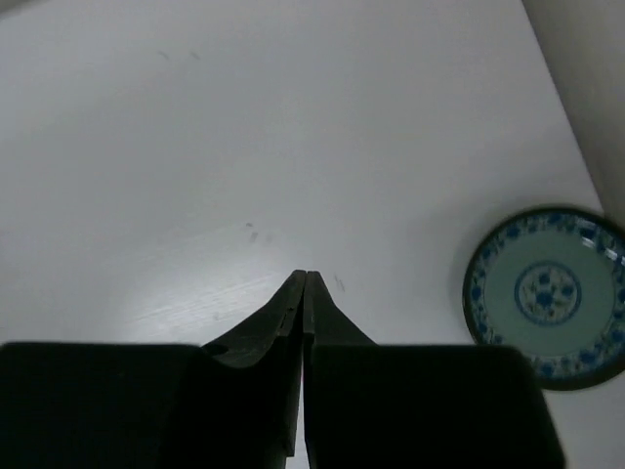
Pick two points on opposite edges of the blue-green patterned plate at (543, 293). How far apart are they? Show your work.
True span ≈ 14.6 cm
Opposite edges: (543, 208), (543, 386)
Span in pixels = 386 - 208 = 178 px
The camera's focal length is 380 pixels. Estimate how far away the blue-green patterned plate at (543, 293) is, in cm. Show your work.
Distance = focal length * true span / span in pixels = 380 * 14.6 / 178 = 31.2 cm
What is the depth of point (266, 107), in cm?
34.9
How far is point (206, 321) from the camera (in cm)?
34.9
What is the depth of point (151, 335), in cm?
35.3
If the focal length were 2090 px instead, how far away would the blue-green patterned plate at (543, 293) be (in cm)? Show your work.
Distance = focal length * true span / span in pixels = 2090 * 14.6 / 178 = 171.4 cm
